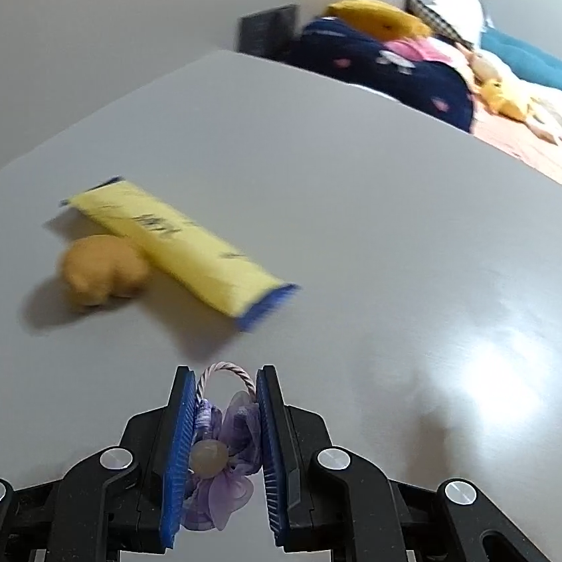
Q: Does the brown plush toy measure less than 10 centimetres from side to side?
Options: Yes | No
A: Yes
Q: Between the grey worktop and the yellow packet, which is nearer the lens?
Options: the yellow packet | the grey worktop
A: the yellow packet
